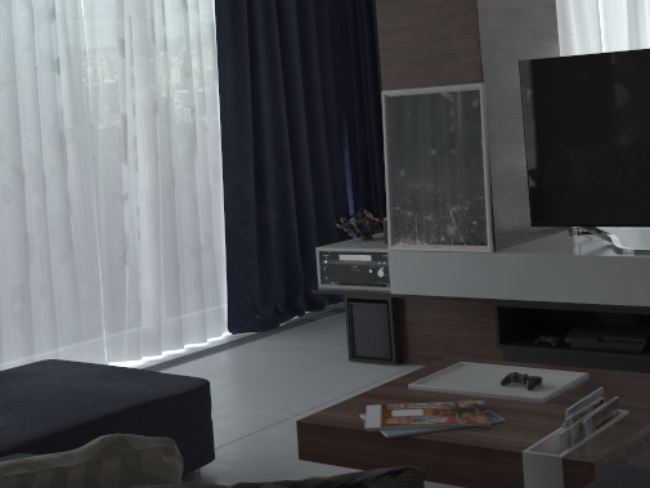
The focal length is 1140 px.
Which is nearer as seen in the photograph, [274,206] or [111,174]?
[111,174]

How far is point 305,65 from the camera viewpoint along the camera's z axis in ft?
21.5

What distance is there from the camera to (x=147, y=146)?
5510 millimetres

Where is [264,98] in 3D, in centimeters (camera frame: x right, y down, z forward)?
(-33, -79, 618)

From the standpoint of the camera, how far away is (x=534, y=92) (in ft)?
15.7

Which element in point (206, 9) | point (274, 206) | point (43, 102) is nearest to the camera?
point (43, 102)

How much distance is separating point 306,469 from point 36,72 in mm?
2213

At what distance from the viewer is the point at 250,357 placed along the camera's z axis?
549cm

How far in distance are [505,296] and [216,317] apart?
5.78ft

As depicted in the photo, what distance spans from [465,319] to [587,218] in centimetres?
68

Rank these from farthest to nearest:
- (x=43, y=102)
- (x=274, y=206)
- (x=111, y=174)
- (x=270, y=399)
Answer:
1. (x=274, y=206)
2. (x=111, y=174)
3. (x=43, y=102)
4. (x=270, y=399)

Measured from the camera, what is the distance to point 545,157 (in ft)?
15.7

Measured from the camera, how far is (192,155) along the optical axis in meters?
5.73

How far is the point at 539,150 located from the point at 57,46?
2.15 m

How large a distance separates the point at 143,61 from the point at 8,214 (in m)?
1.09

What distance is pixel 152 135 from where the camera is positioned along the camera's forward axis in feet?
18.0

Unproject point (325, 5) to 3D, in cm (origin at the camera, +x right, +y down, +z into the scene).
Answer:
(0, -141, 665)

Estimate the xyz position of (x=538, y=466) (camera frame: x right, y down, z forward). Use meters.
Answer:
(0.47, 0.48, 2.64)

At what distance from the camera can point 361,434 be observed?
115 inches

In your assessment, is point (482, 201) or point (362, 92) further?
point (362, 92)

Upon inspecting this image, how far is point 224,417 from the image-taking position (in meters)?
4.44

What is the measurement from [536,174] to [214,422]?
1.68 m
